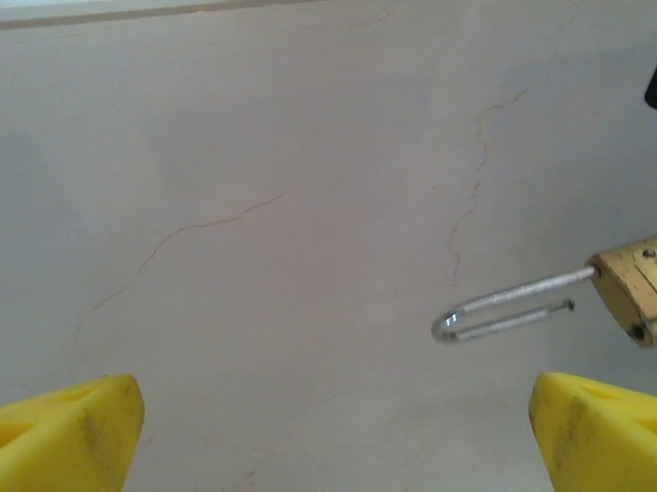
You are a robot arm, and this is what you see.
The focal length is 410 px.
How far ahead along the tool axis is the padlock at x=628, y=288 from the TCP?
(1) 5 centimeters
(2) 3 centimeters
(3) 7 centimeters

(2)

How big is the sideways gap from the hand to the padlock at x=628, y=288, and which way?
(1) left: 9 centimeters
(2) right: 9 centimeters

(2)

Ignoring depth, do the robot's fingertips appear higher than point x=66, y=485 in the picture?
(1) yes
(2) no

(1)

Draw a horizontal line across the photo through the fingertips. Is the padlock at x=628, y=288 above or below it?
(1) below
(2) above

(2)

